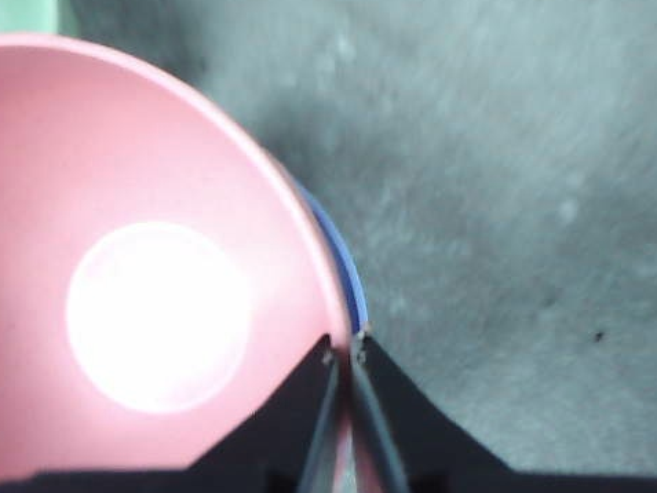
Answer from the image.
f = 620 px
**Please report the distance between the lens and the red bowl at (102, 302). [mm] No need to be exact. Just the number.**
195

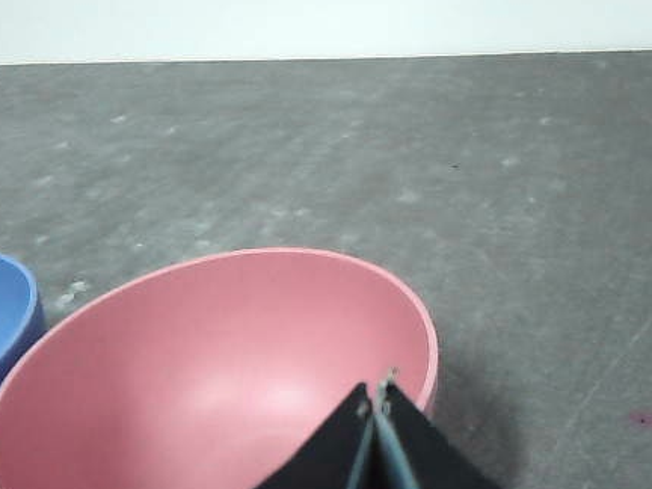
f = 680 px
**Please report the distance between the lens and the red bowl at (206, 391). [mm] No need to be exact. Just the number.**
301

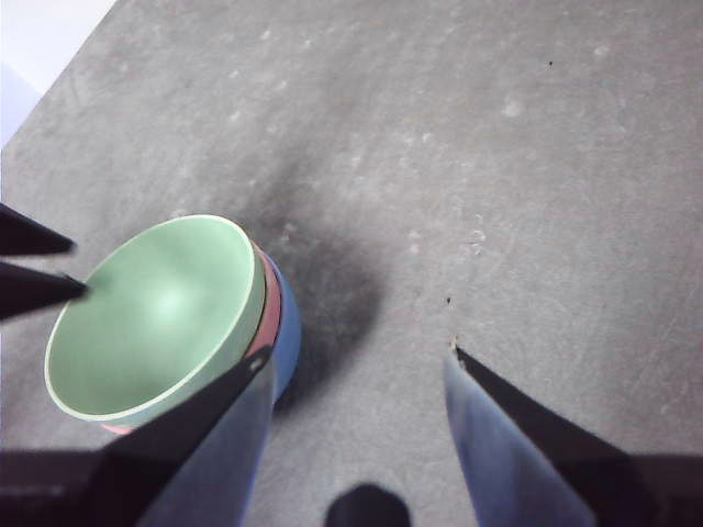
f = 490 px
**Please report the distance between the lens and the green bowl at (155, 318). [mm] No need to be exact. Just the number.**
377

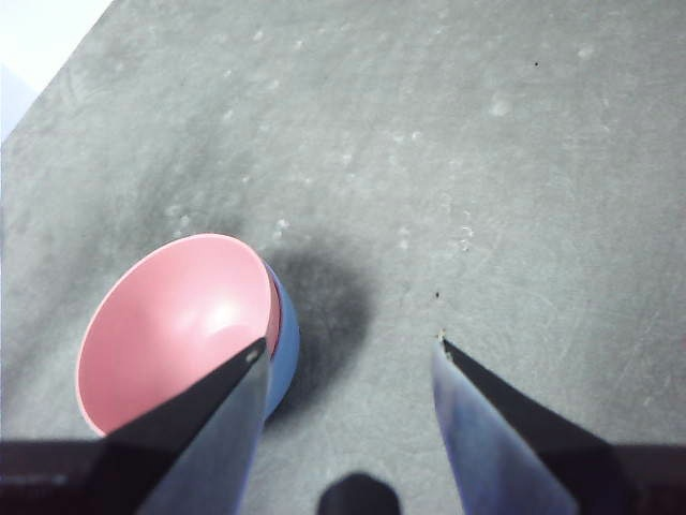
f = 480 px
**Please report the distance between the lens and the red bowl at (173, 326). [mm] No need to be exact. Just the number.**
393

